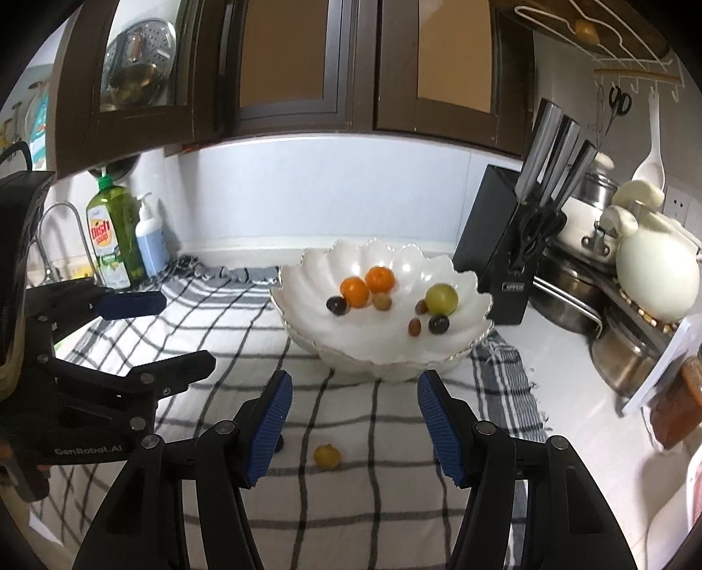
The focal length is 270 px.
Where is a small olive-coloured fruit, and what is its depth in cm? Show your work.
Pixel: (442, 297)
Endpoints: (424, 299), (458, 299)
Size in the image = 458 - 424 = 34 px
Physical size ≈ 4.7 cm
Depth = focal length * physical size / size in the image = 270 * 4.7 / 34 = 37.3 cm
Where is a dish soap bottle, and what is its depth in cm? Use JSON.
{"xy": [149, 232], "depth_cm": 39.7}
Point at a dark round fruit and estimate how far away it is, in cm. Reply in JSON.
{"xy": [439, 321], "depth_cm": 34.1}
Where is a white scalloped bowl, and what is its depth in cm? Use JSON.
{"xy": [371, 341], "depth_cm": 34.3}
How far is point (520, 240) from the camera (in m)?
0.291
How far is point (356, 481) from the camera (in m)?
0.195
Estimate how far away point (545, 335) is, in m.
0.366
